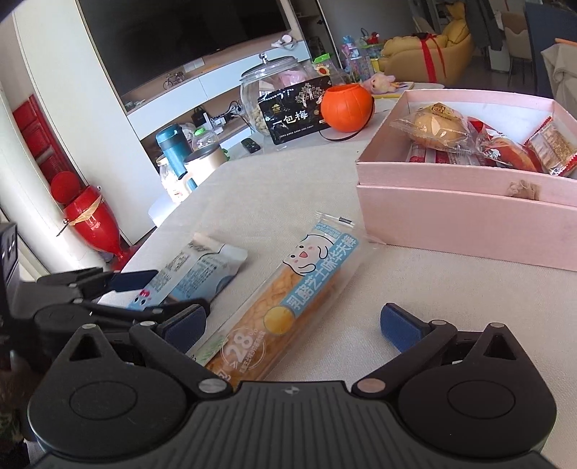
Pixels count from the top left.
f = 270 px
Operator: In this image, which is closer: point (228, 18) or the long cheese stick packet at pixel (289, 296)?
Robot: the long cheese stick packet at pixel (289, 296)
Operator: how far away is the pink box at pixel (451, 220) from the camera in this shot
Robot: 5.7 inches
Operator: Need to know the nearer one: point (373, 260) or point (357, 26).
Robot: point (373, 260)
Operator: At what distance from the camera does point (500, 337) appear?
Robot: 2.6 inches
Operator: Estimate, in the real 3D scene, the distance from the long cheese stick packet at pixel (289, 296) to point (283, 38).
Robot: 98.7 inches
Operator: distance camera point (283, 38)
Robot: 73.6 inches
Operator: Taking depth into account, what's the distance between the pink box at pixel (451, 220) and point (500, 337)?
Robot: 3.7 inches
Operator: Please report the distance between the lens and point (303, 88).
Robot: 28.3 inches
